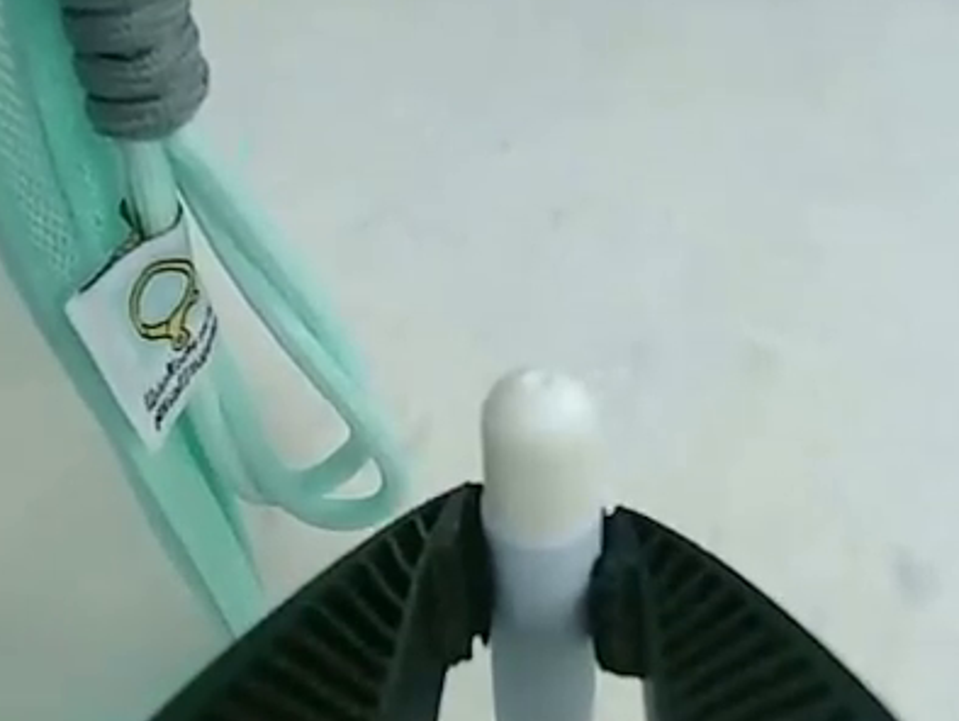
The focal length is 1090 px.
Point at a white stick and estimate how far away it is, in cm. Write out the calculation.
Location: (546, 500)
Edge pixels: (492, 657), (592, 657)
Apparent span = 592 − 492 = 100 px
True span ≈ 1.2 cm
Depth = focal length × true span ÷ apparent span = 1090 × 1.2 ÷ 100 = 13.1 cm
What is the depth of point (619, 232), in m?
0.312
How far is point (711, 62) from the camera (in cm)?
35.3
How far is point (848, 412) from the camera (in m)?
0.293
